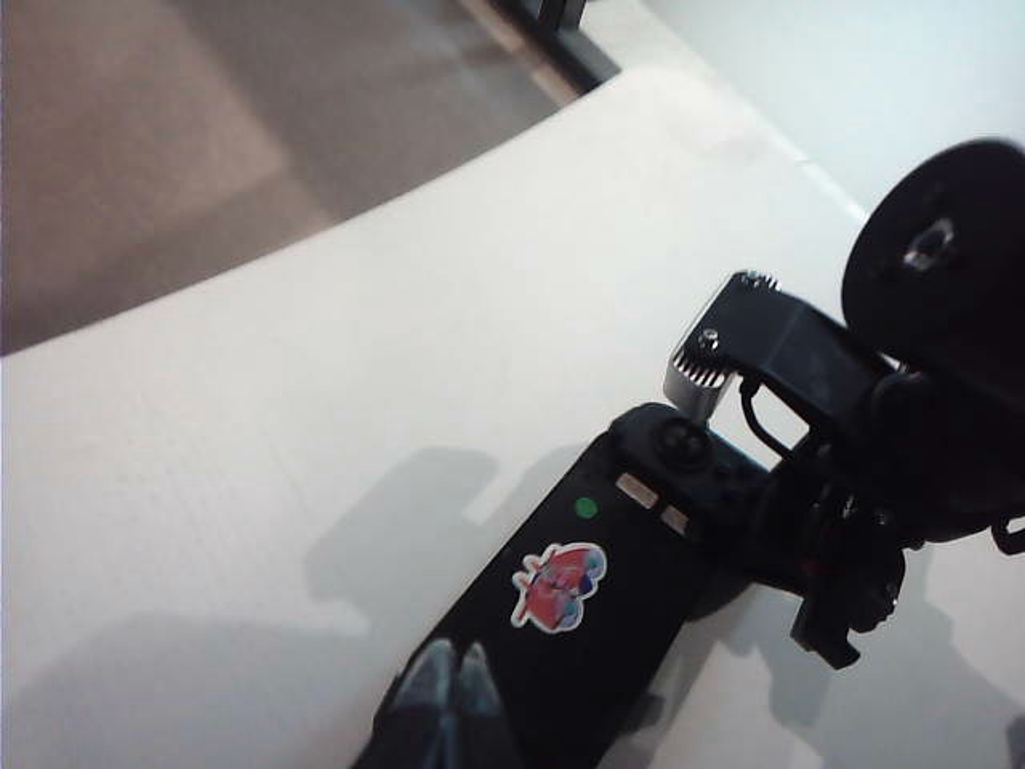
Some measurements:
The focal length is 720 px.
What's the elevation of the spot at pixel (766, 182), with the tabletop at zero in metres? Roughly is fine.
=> About 0.00 m.
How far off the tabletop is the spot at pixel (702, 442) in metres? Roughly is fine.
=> About 0.04 m.
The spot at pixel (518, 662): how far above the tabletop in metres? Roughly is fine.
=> About 0.03 m.
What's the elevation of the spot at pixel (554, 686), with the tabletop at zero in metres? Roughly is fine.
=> About 0.03 m.
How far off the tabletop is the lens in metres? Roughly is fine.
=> About 0.33 m.
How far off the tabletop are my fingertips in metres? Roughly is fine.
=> About 0.23 m.
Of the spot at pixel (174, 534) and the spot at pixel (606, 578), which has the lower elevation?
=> The spot at pixel (174, 534).
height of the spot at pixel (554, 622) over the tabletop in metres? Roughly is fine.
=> About 0.03 m.
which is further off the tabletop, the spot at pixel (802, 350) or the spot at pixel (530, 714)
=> The spot at pixel (802, 350).
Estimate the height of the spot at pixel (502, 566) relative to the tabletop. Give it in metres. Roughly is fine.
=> About 0.03 m.
